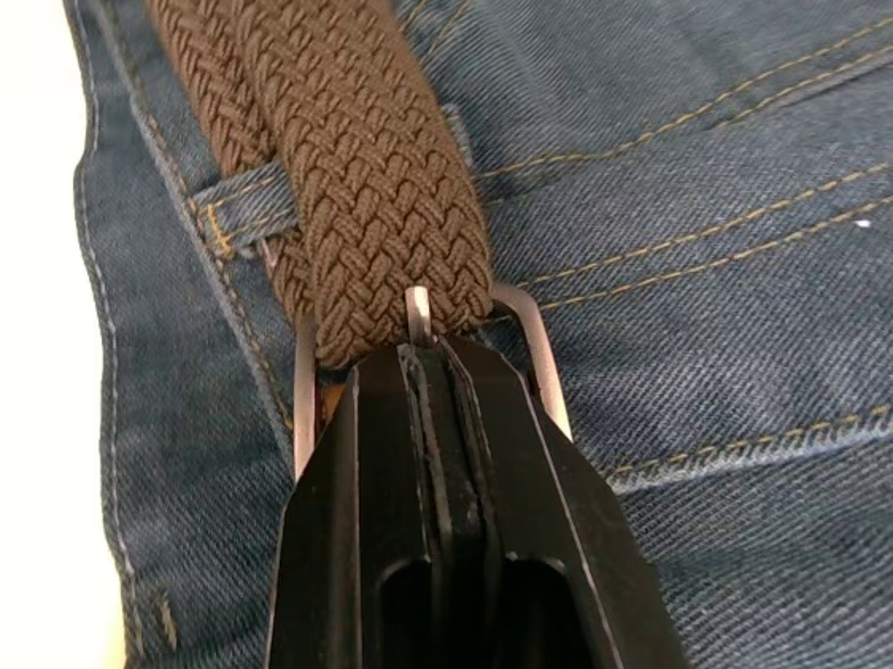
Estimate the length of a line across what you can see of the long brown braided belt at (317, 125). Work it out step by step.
Real span ~ 3.9 cm
Opposite edges: (219, 167), (424, 81)
Span in the image = sqrt((424 - 219)**2 + (167 - 81)**2) = 222 px
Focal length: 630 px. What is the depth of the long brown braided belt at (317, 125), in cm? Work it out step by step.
Distance = focal length * real span / span in the image = 630 * 3.9 / 222 = 11.1 cm
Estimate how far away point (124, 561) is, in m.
0.102
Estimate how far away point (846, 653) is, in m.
0.082
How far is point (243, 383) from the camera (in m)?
0.110
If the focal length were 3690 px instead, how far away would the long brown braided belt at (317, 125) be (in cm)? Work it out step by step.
Distance = focal length * real span / span in the image = 3690 * 3.9 / 222 = 64.8 cm
